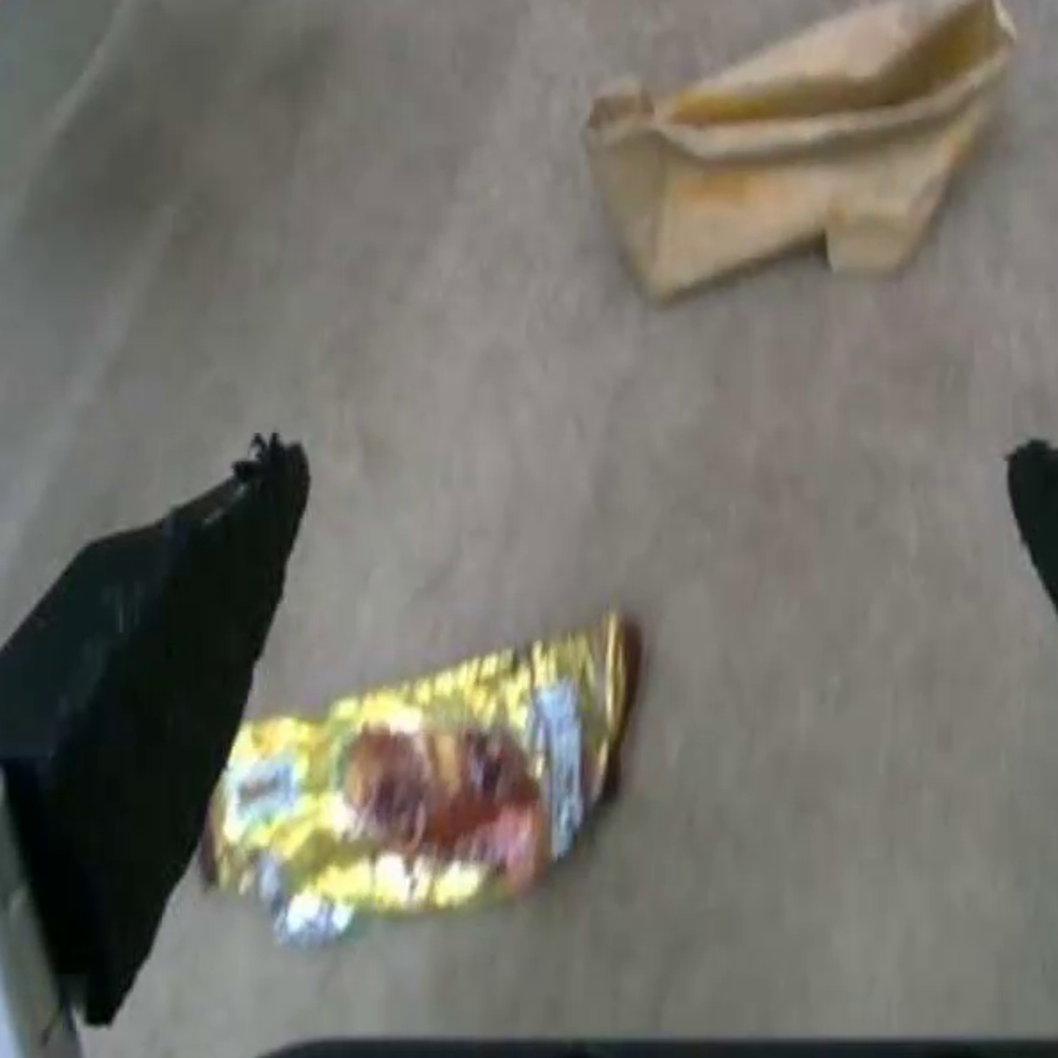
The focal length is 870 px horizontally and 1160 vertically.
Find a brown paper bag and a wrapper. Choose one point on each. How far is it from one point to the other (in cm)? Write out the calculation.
Brown paper bag: pixel (841, 130), depth: about 38.4 cm
Wrapper: pixel (439, 789), depth: about 36.2 cm
Gap in the image plane: about 27.7 cm
Depth gap = 38.4 - 36.2 = 2.2 cm
Straight-line distance = sqrt(gap in the image plane^2 + depth gap^2) = sqrt(27.7^2 + 2.2^2) = 27.8 cm
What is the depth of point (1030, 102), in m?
0.412
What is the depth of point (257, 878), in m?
0.373
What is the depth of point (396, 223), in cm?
50.3
